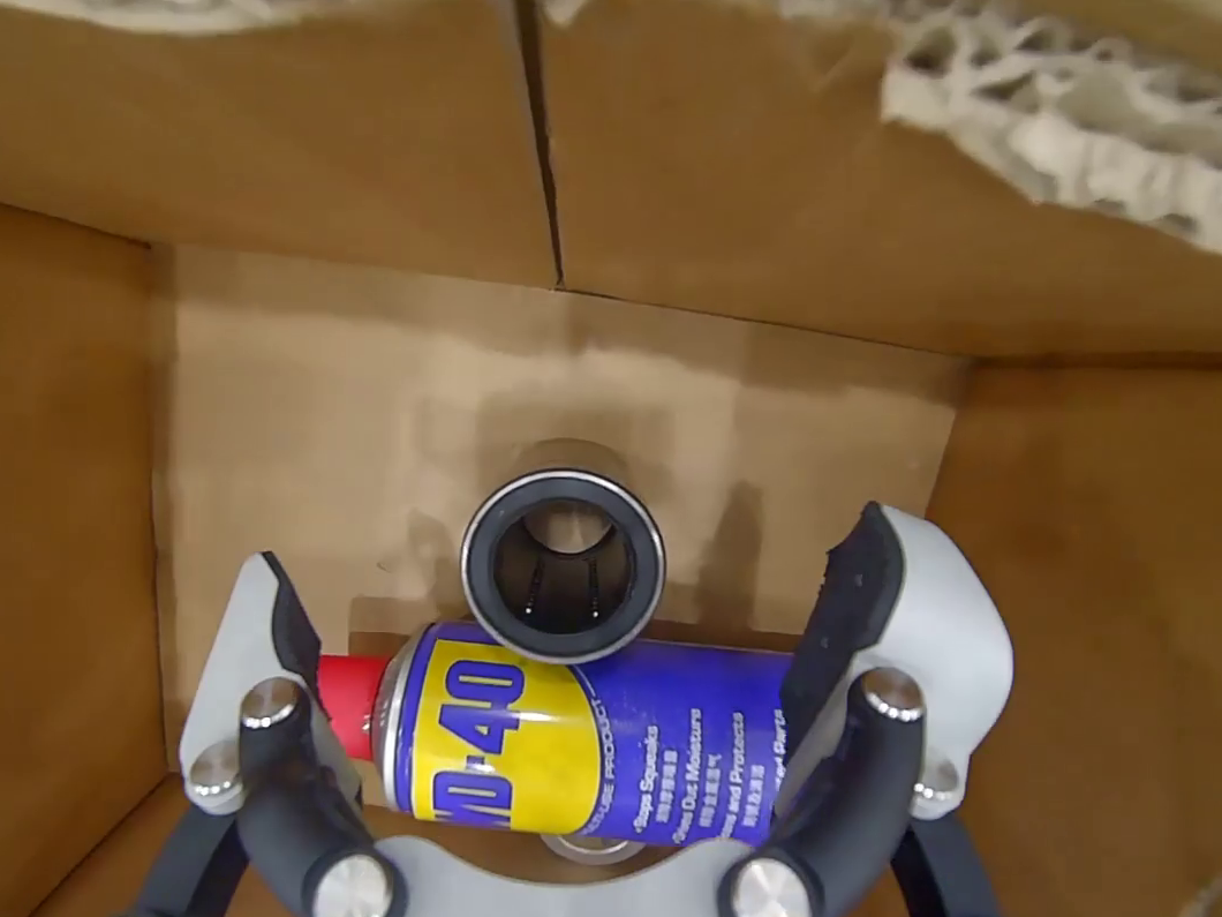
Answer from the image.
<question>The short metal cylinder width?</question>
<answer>approx. 5.1 cm</answer>
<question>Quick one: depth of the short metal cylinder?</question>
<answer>approx. 18.0 cm</answer>
